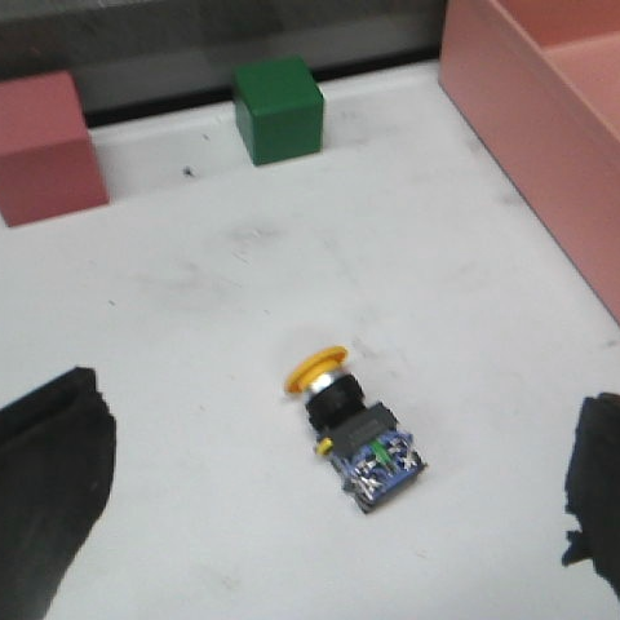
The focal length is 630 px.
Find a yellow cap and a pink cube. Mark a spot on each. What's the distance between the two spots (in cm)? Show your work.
Yellow cap: pixel (331, 358), depth ~ 32.6 cm
Pink cube: pixel (26, 132), depth ~ 34.7 cm
Gap in the image plane ~ 20.5 cm
Depth gap = 34.7 - 32.6 = 2.1 cm
Straight-line distance = sqrt(gap in the image plane**2 + depth gap**2) = sqrt(20.5**2 + 2.1**2) = 20.6 cm
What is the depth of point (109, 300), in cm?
36.1
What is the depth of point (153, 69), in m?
0.414
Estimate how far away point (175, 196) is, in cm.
40.7
